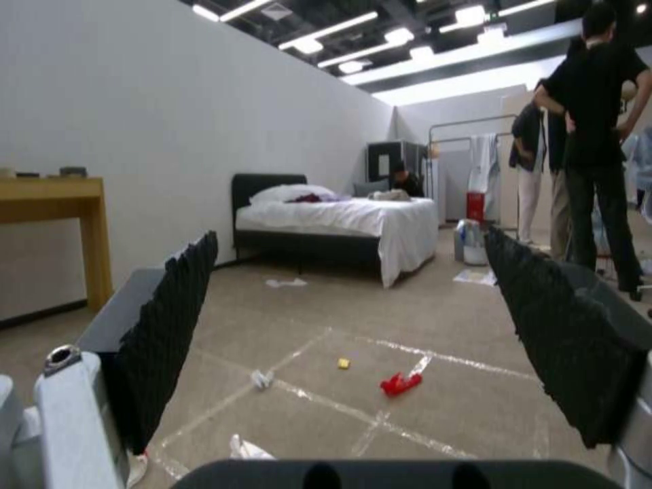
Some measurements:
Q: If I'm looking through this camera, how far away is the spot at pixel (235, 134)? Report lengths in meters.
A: About 3.917 meters
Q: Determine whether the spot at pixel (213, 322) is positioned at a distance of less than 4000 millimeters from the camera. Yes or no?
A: Yes
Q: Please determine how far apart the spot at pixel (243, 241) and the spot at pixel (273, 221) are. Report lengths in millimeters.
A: About 510 millimeters
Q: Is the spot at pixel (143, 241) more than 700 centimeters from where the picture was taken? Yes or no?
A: No
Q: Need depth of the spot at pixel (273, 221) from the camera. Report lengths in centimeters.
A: About 355.3 centimeters
